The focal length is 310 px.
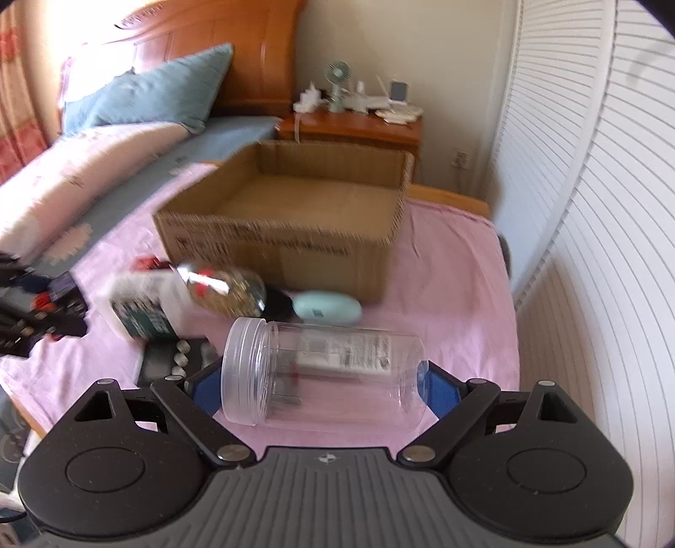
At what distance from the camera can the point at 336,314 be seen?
0.829ft

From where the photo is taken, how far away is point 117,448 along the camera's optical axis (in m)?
0.049

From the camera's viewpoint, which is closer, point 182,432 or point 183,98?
point 182,432

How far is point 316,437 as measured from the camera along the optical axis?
7.88 inches

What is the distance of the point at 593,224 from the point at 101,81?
2116 millimetres

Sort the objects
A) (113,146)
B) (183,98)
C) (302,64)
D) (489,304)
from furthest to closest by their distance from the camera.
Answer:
(302,64)
(183,98)
(113,146)
(489,304)

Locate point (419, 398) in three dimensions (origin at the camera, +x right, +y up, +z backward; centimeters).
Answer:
(3.7, -4.3, -11.6)

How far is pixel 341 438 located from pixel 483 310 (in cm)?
19.4

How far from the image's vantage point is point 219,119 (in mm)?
1055

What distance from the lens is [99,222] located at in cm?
56.9

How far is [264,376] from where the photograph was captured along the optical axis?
111mm

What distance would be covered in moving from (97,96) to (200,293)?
165.7 cm

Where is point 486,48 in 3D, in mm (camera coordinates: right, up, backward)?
(611, 932, -820)

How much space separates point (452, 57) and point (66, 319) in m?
1.354

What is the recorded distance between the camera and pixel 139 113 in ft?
2.910

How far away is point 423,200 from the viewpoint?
44.5 cm

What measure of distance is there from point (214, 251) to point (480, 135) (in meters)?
1.253

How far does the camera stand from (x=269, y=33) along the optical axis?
868mm

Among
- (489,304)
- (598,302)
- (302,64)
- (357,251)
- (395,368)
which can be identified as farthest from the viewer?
(302,64)

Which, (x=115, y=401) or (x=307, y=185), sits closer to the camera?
(x=115, y=401)

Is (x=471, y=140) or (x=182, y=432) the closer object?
(x=182, y=432)

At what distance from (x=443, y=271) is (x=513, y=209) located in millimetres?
718

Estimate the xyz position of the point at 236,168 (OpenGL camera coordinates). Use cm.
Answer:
(-13.4, 17.8, -42.4)
